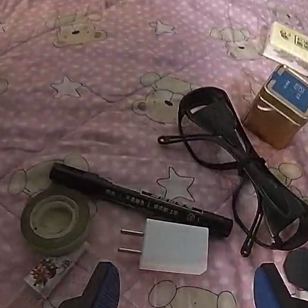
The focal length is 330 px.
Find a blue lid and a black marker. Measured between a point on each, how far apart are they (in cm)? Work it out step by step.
Blue lid: at (285, 105), depth ≈ 25.2 cm
Black marker: at (140, 200), depth ≈ 22.5 cm
Offset in the image plane ≈ 13.4 cm
Depth offset = 25.2 - 22.5 = 2.7 cm
Distance = √(offset in the image plane² + depth offset²) = √(13.4² + 2.7²) = 13.7 cm
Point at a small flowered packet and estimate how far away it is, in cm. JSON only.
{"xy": [48, 275], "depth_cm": 18.8}
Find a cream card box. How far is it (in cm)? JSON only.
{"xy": [296, 51], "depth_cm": 33.2}
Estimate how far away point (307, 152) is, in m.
0.30
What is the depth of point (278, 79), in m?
0.26
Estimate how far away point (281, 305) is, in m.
0.09
